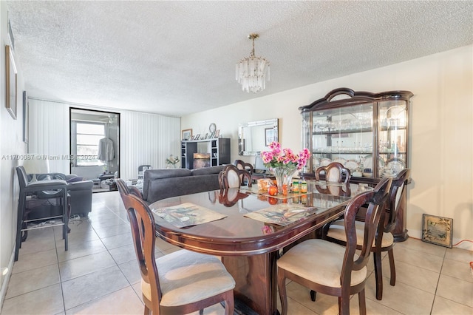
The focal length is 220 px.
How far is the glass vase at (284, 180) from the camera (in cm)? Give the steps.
Edges: (282, 166), (282, 193)
True size ≈ 26.4 cm
Apparent size = 193 − 166 = 27 px
Depth = focal length × true size / apparent size = 220 × 26.4 / 27 = 215.1 cm
